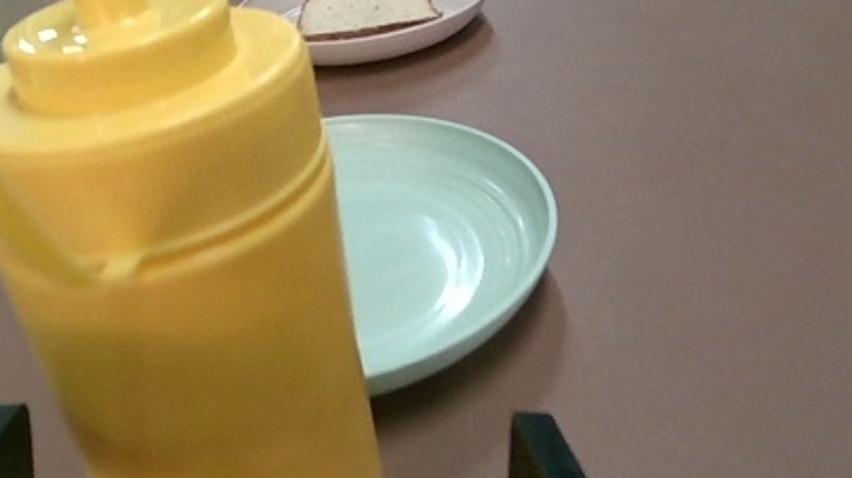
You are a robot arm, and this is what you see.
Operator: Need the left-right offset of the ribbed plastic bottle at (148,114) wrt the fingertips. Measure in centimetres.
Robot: 1.6 to the left
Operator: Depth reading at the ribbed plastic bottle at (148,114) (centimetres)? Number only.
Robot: 11.8
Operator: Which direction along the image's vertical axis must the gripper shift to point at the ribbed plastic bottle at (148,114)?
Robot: up
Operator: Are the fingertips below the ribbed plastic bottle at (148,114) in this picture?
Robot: yes
